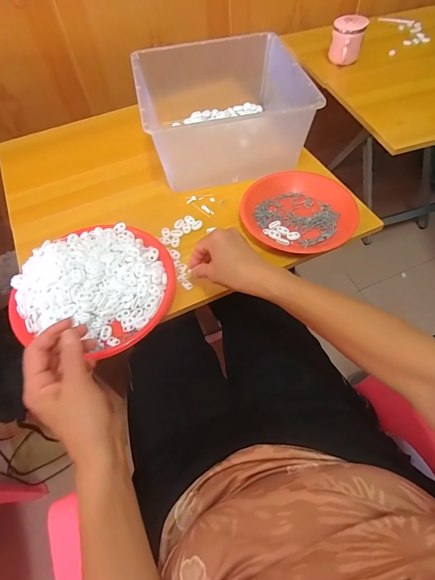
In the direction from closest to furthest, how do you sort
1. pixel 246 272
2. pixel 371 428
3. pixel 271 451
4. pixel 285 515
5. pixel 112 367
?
pixel 285 515, pixel 271 451, pixel 246 272, pixel 371 428, pixel 112 367

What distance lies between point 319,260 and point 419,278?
31.4cm

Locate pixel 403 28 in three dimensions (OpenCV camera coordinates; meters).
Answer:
(0.511, -0.717, 0.934)

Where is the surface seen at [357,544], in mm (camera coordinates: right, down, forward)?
(106, 192, 257)

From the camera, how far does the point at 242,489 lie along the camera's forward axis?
34.8 cm

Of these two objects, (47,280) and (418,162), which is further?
(418,162)

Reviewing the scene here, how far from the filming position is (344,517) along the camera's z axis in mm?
288

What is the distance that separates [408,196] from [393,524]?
47.27 inches

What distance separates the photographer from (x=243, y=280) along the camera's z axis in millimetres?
421

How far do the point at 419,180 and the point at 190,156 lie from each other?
0.857 metres

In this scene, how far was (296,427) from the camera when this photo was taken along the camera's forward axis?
1.541 ft

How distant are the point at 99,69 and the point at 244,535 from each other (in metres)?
1.051

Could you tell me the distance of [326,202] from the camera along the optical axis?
0.615 m

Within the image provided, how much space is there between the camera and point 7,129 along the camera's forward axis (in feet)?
2.916

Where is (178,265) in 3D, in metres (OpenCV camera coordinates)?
(-0.063, -0.040, 0.554)

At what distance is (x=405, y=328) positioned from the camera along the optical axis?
13.39 inches

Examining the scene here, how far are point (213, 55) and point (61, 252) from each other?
563mm

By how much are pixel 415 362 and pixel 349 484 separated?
0.432 feet

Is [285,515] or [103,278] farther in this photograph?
[103,278]

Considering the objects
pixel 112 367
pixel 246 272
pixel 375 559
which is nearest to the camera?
pixel 375 559

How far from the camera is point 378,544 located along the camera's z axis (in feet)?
0.825

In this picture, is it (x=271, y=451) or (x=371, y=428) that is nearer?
(x=271, y=451)

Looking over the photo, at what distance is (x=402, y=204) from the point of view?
1.240 m
